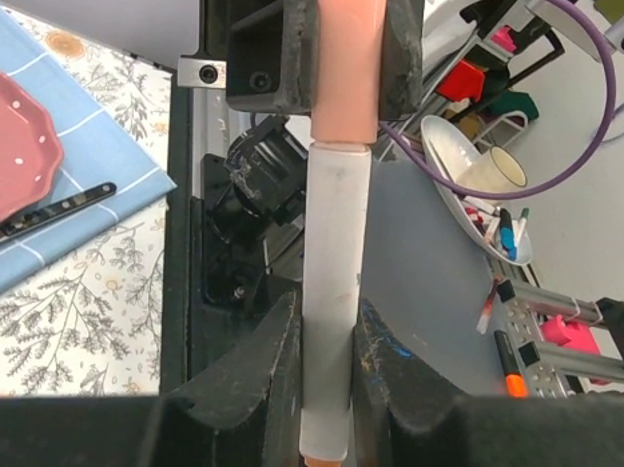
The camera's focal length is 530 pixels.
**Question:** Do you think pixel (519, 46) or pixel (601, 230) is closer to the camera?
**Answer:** Pixel (519, 46).

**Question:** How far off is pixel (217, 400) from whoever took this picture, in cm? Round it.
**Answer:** 7 cm.

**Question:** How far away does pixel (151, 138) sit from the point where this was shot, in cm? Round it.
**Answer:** 60 cm.

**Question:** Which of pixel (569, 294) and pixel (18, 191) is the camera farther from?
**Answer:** Pixel (569, 294).

